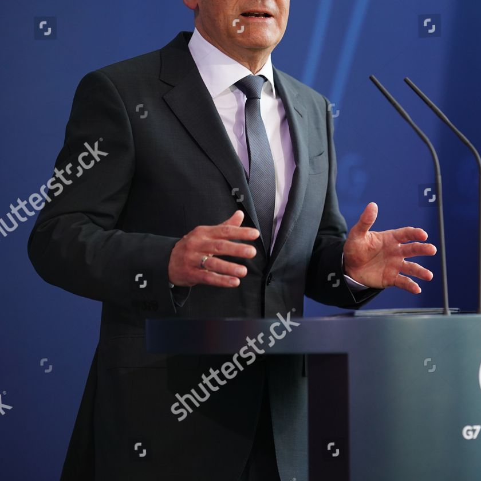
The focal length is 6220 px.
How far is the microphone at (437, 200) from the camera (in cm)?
938.2
